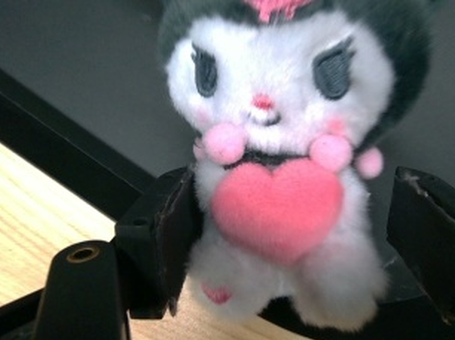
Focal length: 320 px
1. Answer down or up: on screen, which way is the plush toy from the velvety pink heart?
up
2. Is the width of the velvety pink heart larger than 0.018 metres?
yes
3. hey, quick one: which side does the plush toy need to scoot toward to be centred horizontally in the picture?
left
